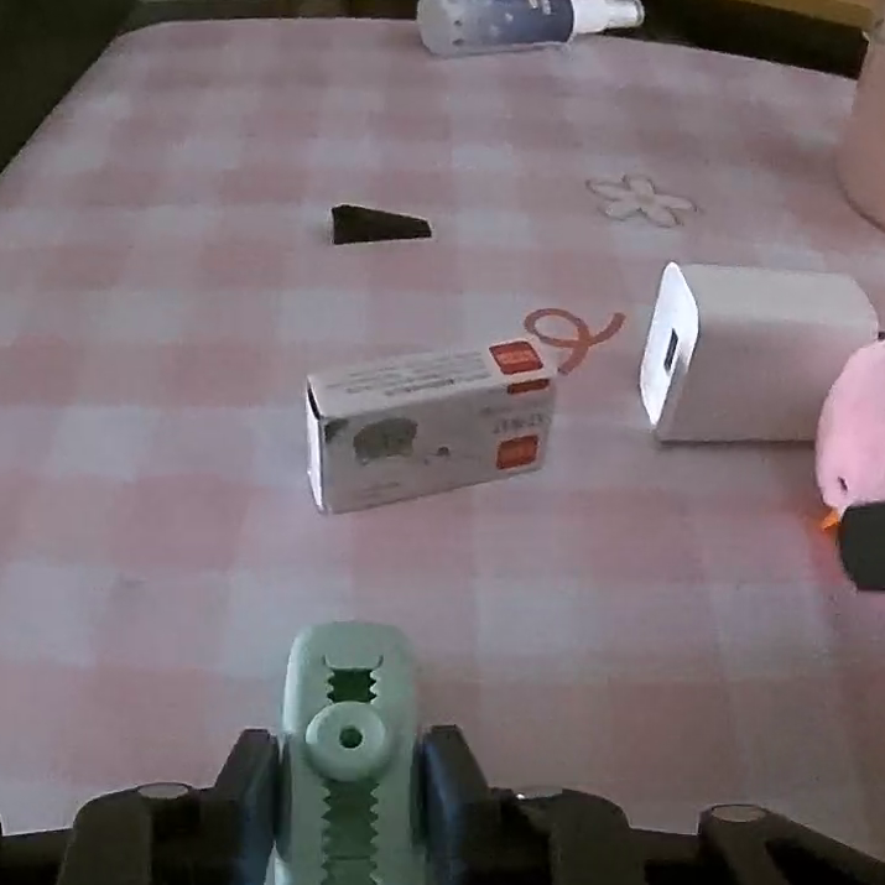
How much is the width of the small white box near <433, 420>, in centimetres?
about 3.2 centimetres
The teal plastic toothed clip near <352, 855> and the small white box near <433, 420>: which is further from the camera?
the small white box
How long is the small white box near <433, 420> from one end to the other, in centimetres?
about 5.5 centimetres
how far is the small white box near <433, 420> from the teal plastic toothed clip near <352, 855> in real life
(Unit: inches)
about 3.9 inches
